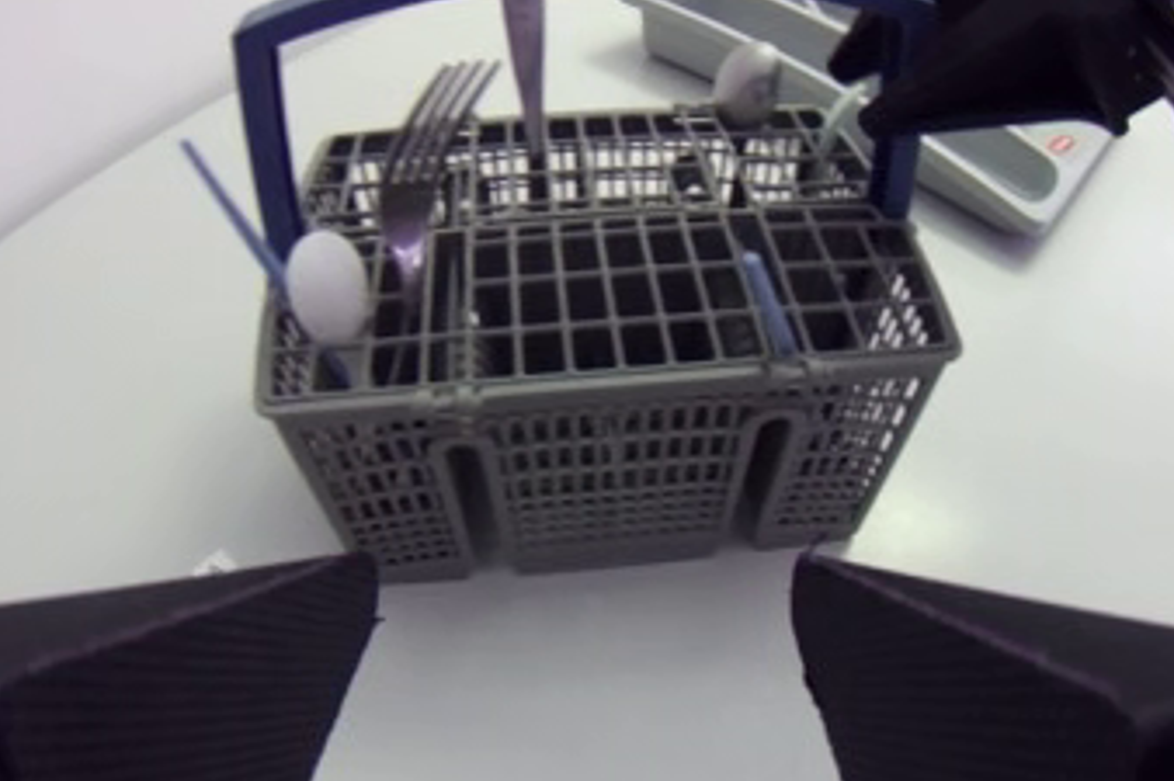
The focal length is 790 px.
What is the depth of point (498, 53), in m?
0.60
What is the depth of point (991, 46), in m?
0.18
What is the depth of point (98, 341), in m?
0.39
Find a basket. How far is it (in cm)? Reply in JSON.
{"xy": [578, 421], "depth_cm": 23.3}
